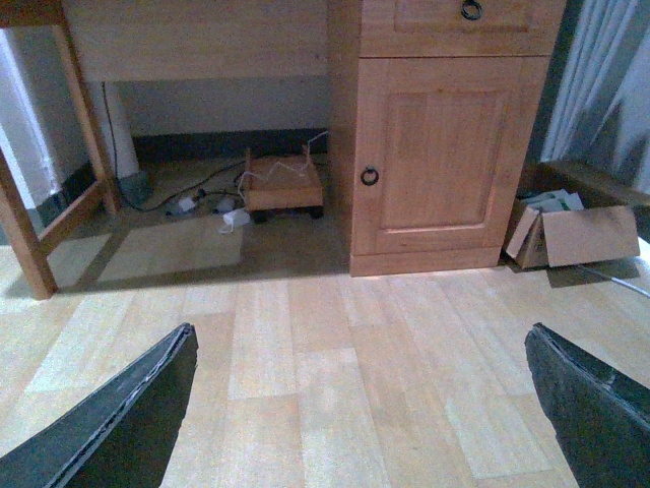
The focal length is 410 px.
The distance between the camera and pixel x=109, y=277 comes out to 1075 millimeters.
Of pixel x=212, y=304 and pixel x=147, y=388, the one farther from the camera is pixel x=212, y=304.
Behind pixel x=512, y=34, at a greater camera distance, sits pixel x=230, y=222, by 506 millimeters.
Relative to the camera, pixel x=563, y=131 sits at a depth of 1329 millimeters.
The depth of pixel x=241, y=239 is 1232 millimeters.
The segment joining pixel x=147, y=388 and pixel x=563, y=131 has a length of 1554 millimeters.
